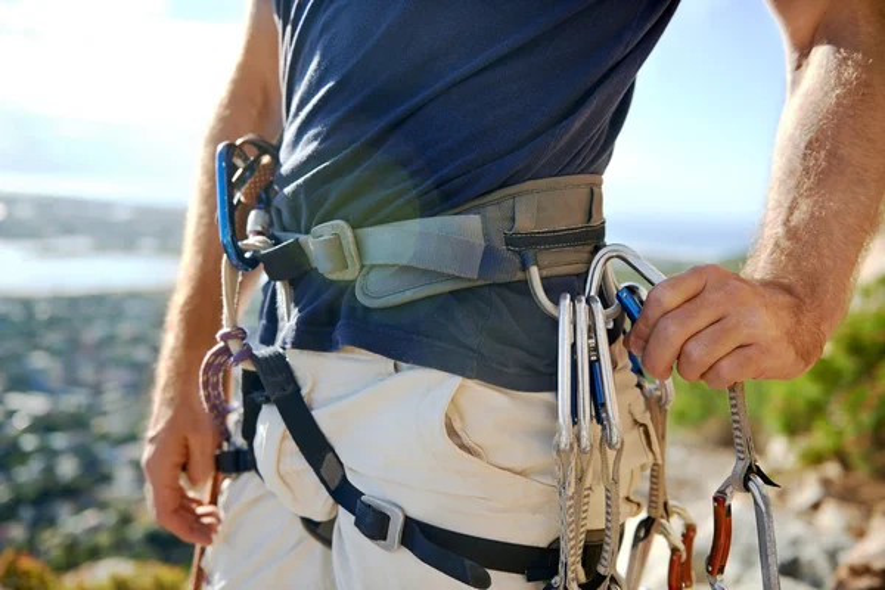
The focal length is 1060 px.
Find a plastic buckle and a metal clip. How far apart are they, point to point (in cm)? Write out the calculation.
Plastic buckle: pixel (345, 248), depth: about 72.8 cm
Metal clip: pixel (565, 373), depth: about 66.8 cm
Offset in the image plane: about 16.6 cm
Depth offset = 72.8 - 66.8 = 6.0 cm
Straight-line distance = sqrt(offset in the image plane^2 + depth offset^2) = sqrt(16.6^2 + 6.0^2) = 17.7 cm
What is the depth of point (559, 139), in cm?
71.5
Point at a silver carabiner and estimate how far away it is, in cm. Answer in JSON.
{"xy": [583, 375], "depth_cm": 66.7}
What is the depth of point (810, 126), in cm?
72.9
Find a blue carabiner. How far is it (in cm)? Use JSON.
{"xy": [229, 210], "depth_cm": 83.7}
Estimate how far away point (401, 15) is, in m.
0.733
